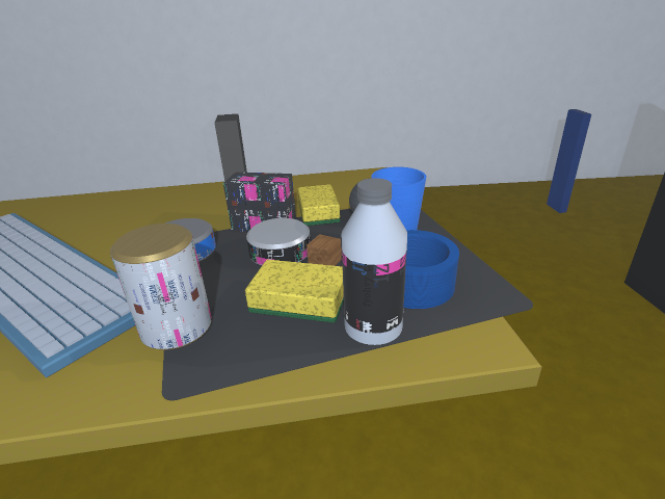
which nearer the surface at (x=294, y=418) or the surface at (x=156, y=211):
surface at (x=294, y=418)
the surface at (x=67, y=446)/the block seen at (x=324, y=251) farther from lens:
block seen at (x=324, y=251)
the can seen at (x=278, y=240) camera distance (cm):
54.7
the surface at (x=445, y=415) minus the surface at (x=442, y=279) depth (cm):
88.2
